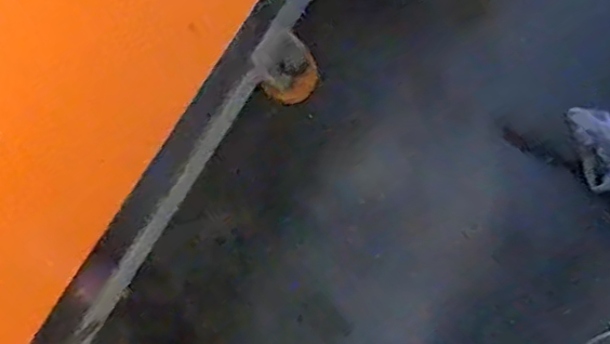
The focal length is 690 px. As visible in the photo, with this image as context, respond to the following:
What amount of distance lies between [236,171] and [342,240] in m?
0.268

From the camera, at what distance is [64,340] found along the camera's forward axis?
1.243 meters

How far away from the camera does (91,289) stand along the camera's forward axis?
1.283 metres

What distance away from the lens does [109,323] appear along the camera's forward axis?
1286mm

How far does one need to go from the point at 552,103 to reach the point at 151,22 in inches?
33.22

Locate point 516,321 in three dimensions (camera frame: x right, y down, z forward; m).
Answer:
(0.420, 0.298, 1.395)

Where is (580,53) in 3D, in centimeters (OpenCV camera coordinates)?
(56.1, -24.2, 143.1)

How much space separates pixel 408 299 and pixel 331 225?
24.1cm

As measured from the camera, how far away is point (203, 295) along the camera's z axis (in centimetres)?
135.0

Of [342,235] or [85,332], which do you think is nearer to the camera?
[85,332]

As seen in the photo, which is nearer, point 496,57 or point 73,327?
point 73,327

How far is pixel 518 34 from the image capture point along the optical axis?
1.475 meters

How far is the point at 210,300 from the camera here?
4.428ft

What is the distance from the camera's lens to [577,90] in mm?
1454

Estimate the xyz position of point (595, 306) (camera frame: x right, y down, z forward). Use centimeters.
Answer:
(55.2, 25.6, 133.9)

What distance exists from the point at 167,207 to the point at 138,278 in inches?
5.79

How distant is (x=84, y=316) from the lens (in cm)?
126.5

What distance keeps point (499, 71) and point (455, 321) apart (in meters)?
0.539

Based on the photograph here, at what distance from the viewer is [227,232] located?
1363 mm

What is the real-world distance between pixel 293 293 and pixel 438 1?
2.385 ft
